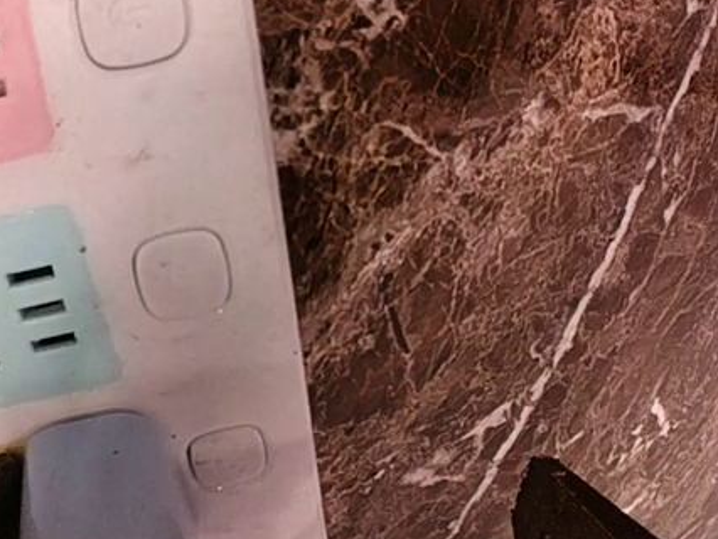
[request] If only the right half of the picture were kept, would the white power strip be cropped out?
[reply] Yes
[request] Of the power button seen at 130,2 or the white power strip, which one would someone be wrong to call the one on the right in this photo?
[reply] The white power strip
